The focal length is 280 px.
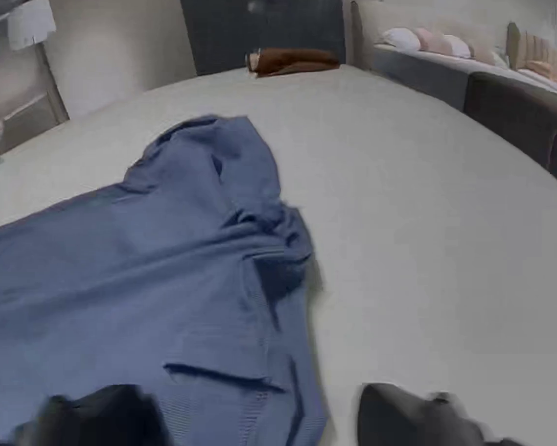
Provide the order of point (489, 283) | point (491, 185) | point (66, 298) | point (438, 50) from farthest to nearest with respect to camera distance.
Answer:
point (438, 50) > point (491, 185) > point (66, 298) > point (489, 283)

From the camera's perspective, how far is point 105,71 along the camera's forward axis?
6.728 ft

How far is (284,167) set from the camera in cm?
30.2

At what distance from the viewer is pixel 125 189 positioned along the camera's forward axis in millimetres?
282

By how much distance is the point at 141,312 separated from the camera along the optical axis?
195mm

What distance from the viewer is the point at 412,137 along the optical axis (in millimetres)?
357

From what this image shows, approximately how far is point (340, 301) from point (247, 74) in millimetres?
922

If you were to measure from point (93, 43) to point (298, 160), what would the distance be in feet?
9.213

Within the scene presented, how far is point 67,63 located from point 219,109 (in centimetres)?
262.3

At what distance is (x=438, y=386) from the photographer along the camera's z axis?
11.3 centimetres

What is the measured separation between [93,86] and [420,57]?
9.105 ft

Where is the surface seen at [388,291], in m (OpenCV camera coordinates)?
(0.071, 0.042, 0.166)

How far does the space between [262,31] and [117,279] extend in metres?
2.786

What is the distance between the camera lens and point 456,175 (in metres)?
0.276

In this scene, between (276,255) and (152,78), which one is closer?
(276,255)

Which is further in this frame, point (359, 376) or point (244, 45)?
point (244, 45)

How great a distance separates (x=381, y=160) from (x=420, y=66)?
1962 millimetres

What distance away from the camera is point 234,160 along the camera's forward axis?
0.978ft

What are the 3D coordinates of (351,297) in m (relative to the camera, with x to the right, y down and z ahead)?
(0.046, 0.045, 0.165)

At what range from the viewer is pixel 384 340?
5.49 inches

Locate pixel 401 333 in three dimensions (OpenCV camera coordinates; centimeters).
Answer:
(7.2, 6.0, 14.2)

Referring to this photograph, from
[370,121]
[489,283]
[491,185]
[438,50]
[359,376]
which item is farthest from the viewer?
[438,50]

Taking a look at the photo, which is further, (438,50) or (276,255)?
(438,50)
